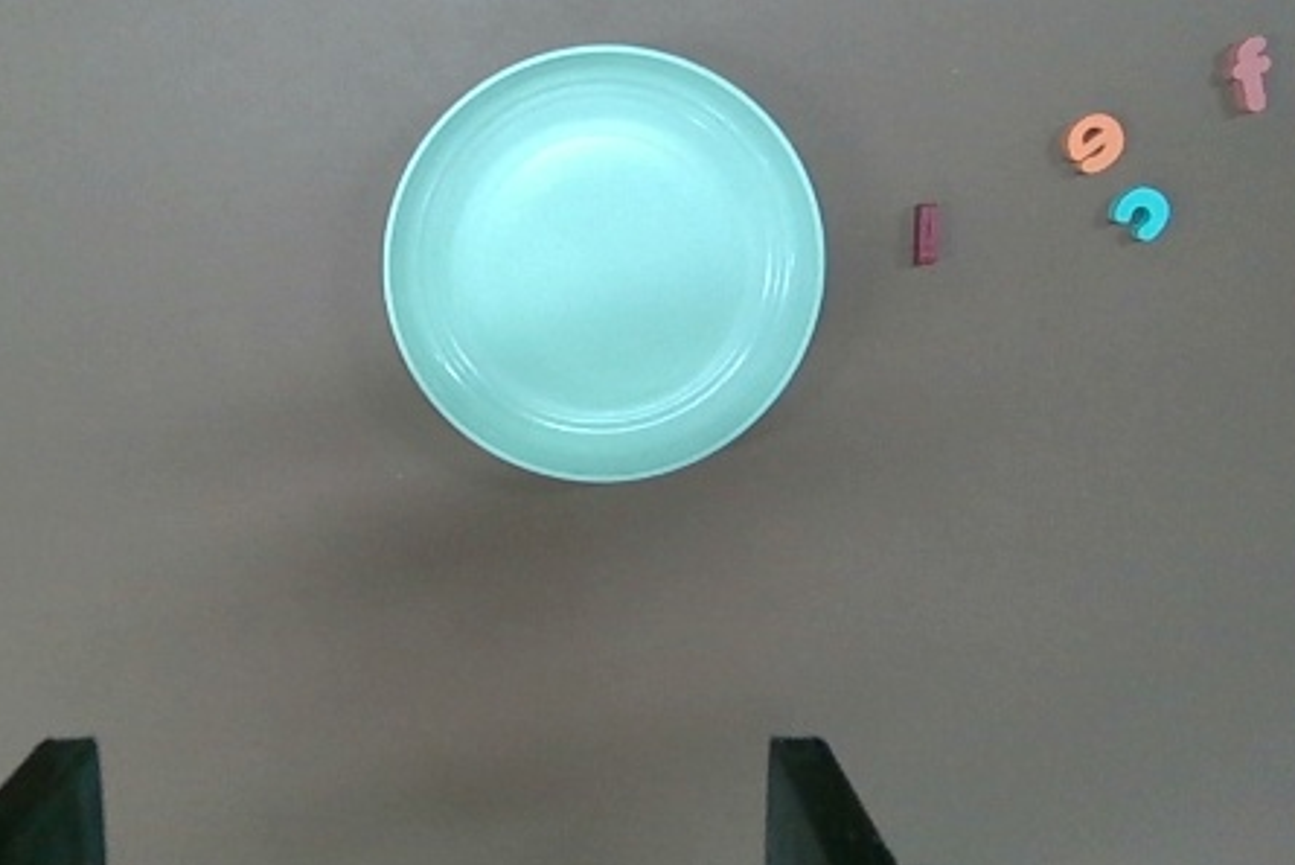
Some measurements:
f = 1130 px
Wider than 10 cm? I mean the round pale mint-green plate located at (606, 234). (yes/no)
yes
